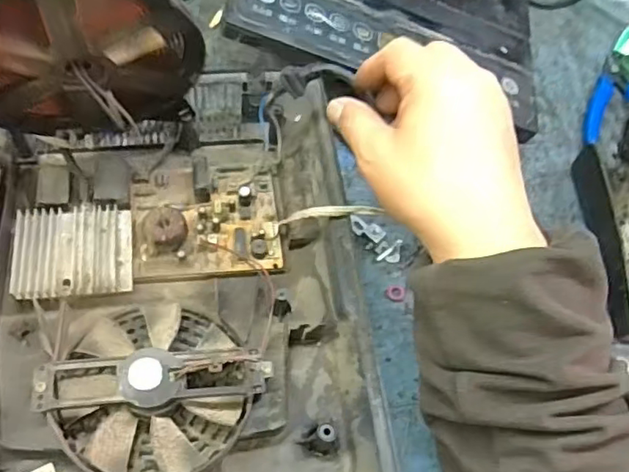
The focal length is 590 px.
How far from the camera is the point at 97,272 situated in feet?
1.267

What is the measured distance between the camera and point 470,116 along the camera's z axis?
0.329 metres

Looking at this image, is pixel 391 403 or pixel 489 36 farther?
pixel 489 36

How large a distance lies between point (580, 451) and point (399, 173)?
6.72 inches

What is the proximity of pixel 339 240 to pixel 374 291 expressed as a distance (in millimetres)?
58

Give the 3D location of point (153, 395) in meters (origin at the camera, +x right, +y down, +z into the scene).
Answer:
(-0.096, 0.095, 0.335)

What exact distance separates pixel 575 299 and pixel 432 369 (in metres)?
0.082

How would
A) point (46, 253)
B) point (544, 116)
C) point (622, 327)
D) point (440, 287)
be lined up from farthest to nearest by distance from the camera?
point (544, 116) → point (622, 327) → point (46, 253) → point (440, 287)

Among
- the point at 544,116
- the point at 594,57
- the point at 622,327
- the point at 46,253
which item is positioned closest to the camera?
the point at 46,253

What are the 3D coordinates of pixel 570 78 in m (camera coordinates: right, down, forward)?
(0.239, -0.146, 0.595)

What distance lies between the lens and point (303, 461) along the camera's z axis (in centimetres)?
34.8

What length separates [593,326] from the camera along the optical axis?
307 millimetres

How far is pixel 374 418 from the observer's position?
0.343 meters

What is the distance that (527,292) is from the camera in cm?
29.6

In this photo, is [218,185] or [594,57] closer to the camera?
[218,185]

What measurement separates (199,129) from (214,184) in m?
0.063

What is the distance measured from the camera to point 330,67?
1.361 ft

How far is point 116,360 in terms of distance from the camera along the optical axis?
1.129 feet

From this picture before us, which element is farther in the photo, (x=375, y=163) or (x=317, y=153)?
(x=317, y=153)

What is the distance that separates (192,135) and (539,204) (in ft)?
0.950

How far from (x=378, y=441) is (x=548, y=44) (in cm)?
46.1

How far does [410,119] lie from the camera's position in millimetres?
334

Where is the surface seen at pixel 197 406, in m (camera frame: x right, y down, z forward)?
(-0.072, 0.105, 0.349)
